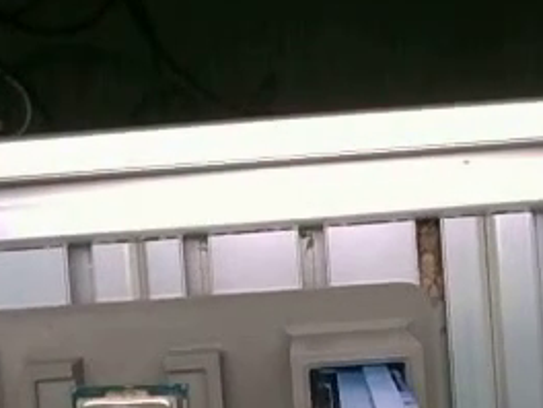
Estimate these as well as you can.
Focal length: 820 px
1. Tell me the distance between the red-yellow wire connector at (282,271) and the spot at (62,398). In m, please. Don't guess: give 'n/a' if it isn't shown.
n/a
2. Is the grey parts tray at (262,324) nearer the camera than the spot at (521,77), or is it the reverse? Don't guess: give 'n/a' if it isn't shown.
The grey parts tray at (262,324).
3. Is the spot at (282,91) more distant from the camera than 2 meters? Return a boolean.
False
